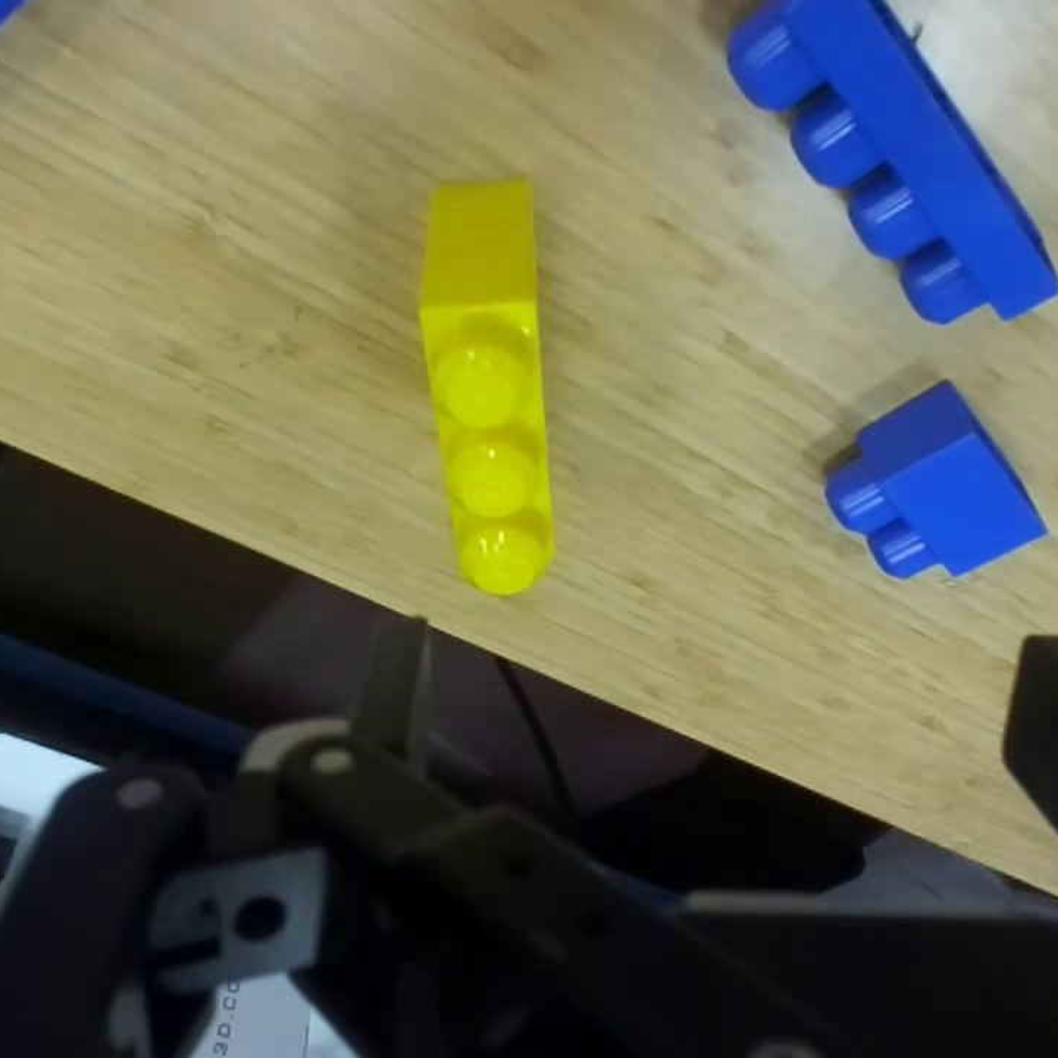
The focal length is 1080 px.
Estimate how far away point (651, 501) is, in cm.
42.8
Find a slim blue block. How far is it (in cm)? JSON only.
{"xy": [900, 163], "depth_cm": 29.7}
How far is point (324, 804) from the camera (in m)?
0.11
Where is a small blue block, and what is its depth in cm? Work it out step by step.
Location: (945, 476)
Opposite edges: (879, 418), (971, 570)
Apparent span = √((971 - 879)² + (570 - 418)²) = 178 px
Real span ≈ 6.8 cm
Distance from the camera = focal length · real span / apparent span = 1080 · 6.8 / 178 = 41.3 cm
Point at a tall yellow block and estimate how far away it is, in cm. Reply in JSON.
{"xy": [488, 391], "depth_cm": 27.6}
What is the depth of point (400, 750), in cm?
12.5
